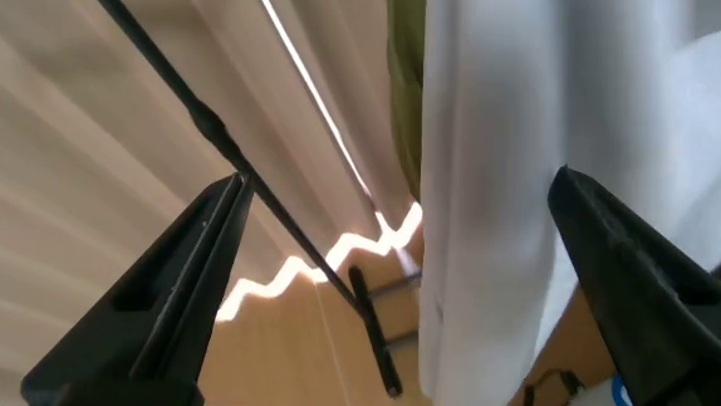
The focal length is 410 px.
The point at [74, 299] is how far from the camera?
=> About 100.4 centimetres.
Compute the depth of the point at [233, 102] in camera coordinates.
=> About 77.3 centimetres.
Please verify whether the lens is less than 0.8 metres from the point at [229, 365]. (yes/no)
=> No.
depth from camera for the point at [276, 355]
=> About 118.1 centimetres.
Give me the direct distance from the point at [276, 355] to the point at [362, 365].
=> About 25.7 centimetres.
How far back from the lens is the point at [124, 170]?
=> About 79.7 centimetres.
